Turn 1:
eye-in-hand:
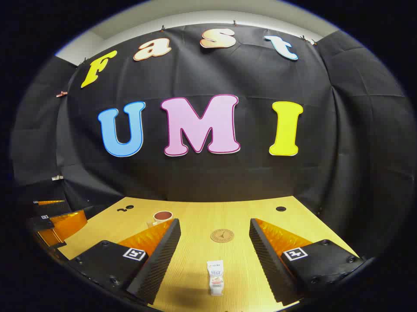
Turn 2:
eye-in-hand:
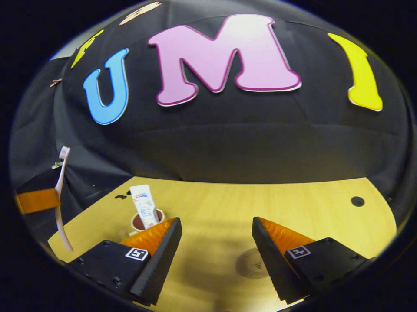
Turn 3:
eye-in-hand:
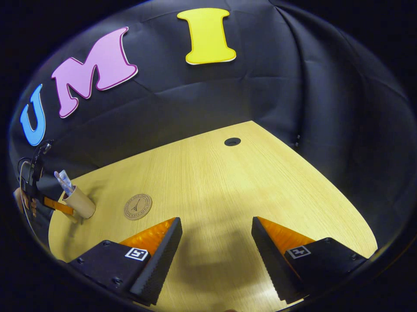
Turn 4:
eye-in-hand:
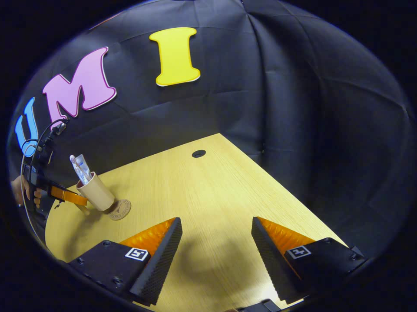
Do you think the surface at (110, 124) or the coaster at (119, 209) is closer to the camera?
the coaster at (119, 209)

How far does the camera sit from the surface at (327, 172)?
38.8 centimeters

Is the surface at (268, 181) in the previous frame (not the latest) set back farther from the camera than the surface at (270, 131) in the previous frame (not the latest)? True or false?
false

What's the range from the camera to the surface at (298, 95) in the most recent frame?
40.0 centimeters

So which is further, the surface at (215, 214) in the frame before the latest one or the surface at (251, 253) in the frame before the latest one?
the surface at (215, 214) in the frame before the latest one

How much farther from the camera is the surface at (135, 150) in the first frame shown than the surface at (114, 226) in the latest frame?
38.7 centimeters

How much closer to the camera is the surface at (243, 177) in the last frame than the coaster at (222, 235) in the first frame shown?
11.2 centimeters

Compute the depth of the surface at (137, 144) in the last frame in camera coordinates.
56.4 centimeters

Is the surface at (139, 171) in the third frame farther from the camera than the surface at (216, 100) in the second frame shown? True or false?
true

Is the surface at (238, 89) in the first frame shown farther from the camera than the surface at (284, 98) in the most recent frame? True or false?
true

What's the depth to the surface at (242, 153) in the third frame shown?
39.3 centimeters

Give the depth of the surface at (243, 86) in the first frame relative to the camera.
58.1 centimeters

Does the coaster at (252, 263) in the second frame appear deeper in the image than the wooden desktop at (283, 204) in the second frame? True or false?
false

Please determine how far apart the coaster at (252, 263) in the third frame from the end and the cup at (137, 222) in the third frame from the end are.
26.4 centimeters

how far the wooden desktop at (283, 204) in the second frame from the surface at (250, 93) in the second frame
35.2 centimeters

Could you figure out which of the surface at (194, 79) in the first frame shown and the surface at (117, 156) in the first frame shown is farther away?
the surface at (117, 156) in the first frame shown

